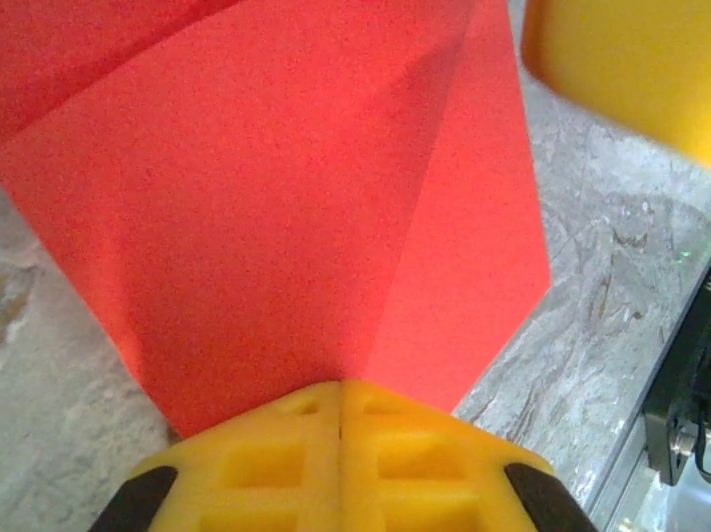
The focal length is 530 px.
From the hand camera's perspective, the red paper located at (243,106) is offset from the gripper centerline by 54 millimeters up.
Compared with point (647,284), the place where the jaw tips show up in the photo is lower.
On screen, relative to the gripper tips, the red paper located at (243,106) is higher.
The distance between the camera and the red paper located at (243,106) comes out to 71 millimeters.
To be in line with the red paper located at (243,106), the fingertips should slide 13 millimeters left.
